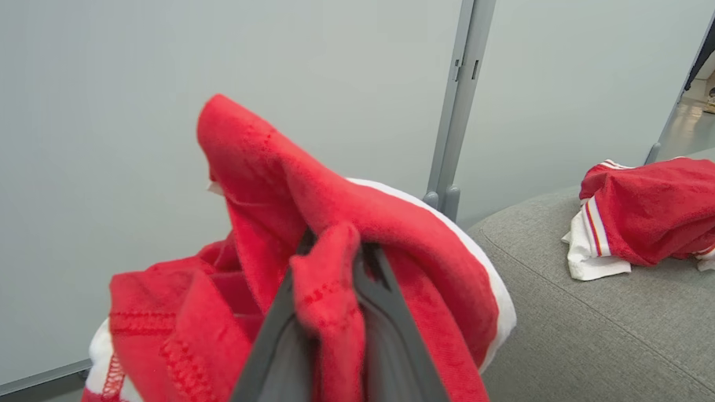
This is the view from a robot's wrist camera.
Prompt: What margin of depth does point x=628, y=15 have over point x=113, y=98 (millimetres)?
Response: 486

Prompt: If I'm looking through this camera, how far away is the red cloth located at x=265, y=169 (millimetres)?
Response: 93

Prompt: What's the depth of point x=682, y=204 in this frame (millimetres)?
Response: 378

Prompt: What's the depth of point x=364, y=250 in this frame (millimetres)?
Response: 92

Prompt: What's the depth to point x=392, y=39 (millimetres)?
Response: 606

Prompt: how much further is point x=335, y=42 than point x=687, y=246 from the cam
Report lengths in millimetres.
Response: 148

